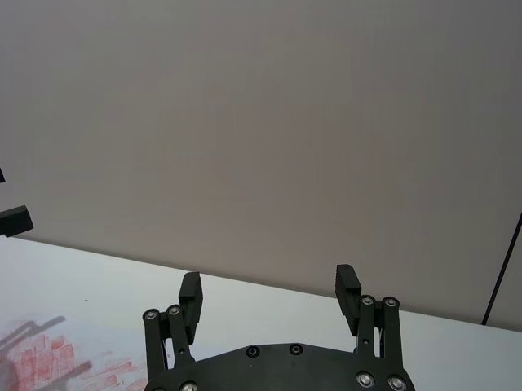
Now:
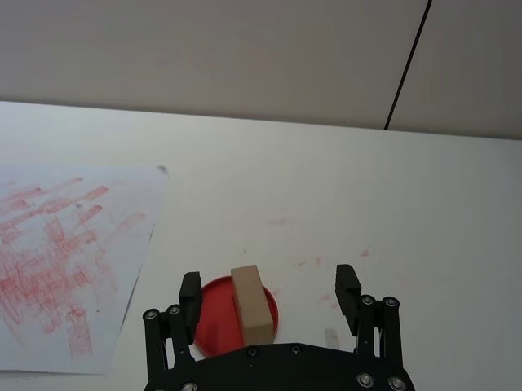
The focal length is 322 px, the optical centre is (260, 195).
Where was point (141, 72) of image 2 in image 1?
[231, 246]
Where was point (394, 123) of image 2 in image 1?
[492, 319]
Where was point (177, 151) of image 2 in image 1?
[256, 332]
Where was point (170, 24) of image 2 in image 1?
[263, 212]
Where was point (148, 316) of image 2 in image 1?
on the gripper
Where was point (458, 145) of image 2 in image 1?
out of view
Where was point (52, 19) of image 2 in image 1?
[167, 201]
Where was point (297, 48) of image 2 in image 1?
[382, 240]
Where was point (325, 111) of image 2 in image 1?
[411, 299]
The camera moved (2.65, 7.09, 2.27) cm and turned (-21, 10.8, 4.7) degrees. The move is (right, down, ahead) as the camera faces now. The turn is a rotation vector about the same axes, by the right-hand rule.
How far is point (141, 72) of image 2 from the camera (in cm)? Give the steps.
Match in image 1: (231, 246)
Lens distortion: small
With the camera's turn undone = (231, 246) rotated by (21, -10.8, -4.7) degrees = (166, 131)
Shift in y = 131 - 72 = 59 px
Pixels from centre = 131 - 195 = -64 px
Depth = (focal length · move down - pixels from centre · move ahead) / shift = (322 · 7.09 - (-64) · 2.27) / 59 = (2282.98 - (-145.28)) / 59 = 2428.26 / 59 = 41.2 cm
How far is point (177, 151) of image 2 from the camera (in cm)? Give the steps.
Match in image 1: (256, 332)
Lens distortion: small
With the camera's turn undone = (256, 332) rotated by (21, -10.8, -4.7) degrees = (203, 210)
Shift in y = 210 - 151 = 59 px
Pixels from centre = 210 - 195 = 15 px
Depth = (focal length · move down - pixels from centre · move ahead) / shift = (322 · 7.09 - 15 · 2.27) / 59 = (2282.98 - 34.05) / 59 = 2248.93 / 59 = 38.1 cm
